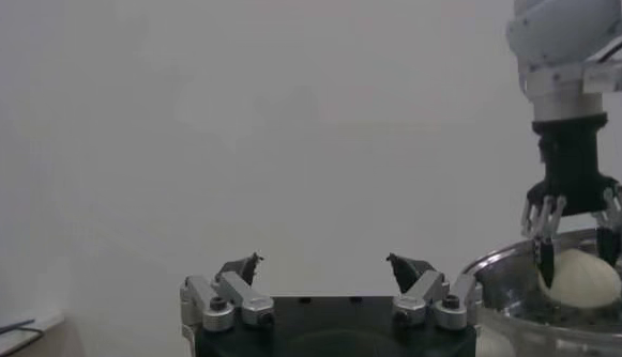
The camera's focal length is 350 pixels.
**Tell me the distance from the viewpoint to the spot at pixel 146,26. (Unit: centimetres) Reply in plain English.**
Estimated at 62.6 cm.

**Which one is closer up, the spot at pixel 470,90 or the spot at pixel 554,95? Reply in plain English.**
The spot at pixel 554,95, by the look of it.

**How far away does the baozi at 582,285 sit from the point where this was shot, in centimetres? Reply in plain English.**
Somewhere near 37.6 cm.

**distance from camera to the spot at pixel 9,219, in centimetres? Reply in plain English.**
Estimated at 64.7 cm.

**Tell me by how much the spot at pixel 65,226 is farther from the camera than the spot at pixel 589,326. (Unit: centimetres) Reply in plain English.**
I'd say 27.4 cm.

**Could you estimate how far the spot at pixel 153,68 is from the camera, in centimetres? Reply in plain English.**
The depth is 63.0 cm.

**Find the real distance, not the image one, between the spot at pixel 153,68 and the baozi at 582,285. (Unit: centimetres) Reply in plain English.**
My estimate is 70.2 cm.

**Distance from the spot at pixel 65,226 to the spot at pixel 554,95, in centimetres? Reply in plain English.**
Close to 78.1 cm.

